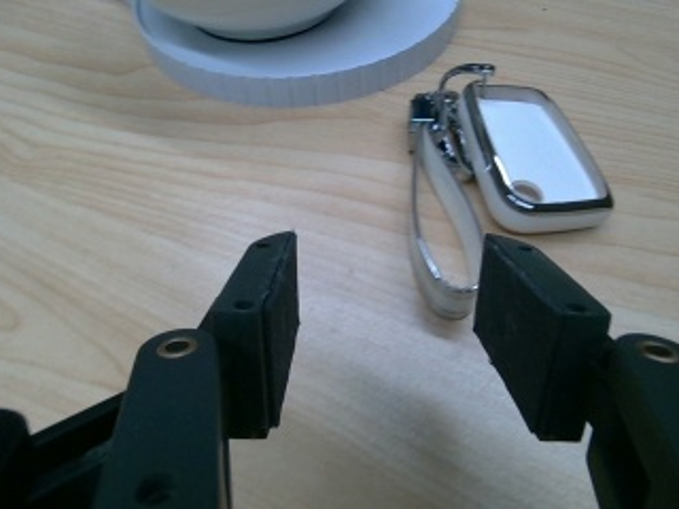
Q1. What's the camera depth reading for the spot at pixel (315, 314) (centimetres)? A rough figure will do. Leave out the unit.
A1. 15

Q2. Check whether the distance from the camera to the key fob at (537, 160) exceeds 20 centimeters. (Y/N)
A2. N

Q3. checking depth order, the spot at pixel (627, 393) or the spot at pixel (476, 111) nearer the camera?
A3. spot at pixel (627, 393)

